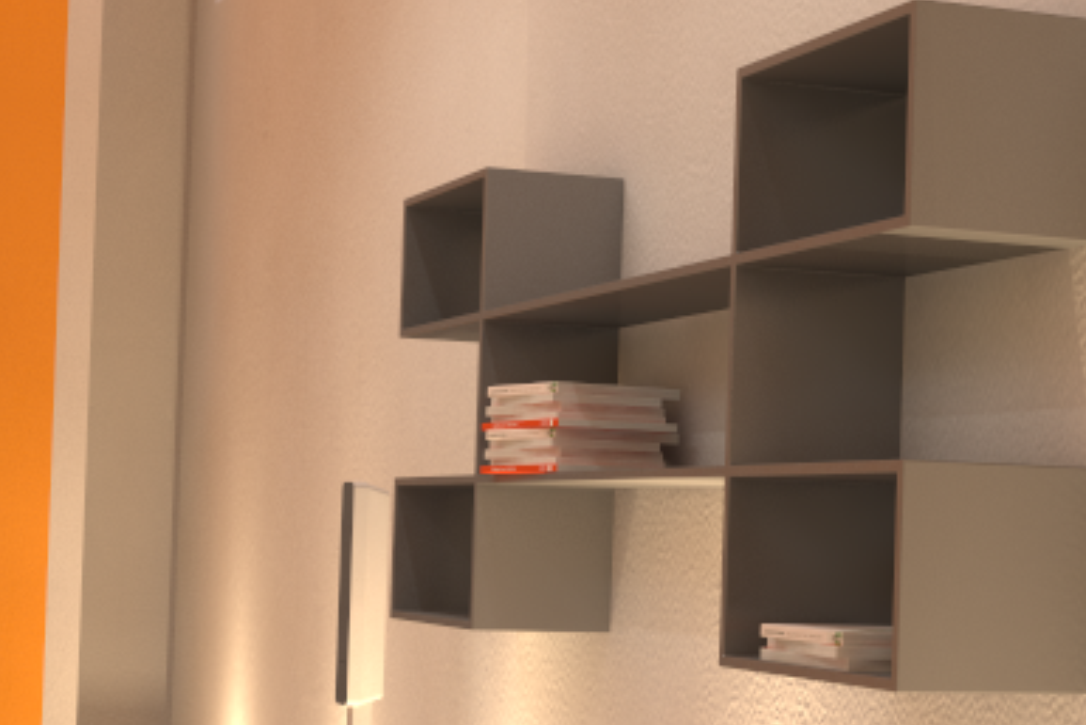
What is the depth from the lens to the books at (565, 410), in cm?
408.6
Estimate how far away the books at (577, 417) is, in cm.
407.7
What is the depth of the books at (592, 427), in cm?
407.3
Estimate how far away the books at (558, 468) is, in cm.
407.1
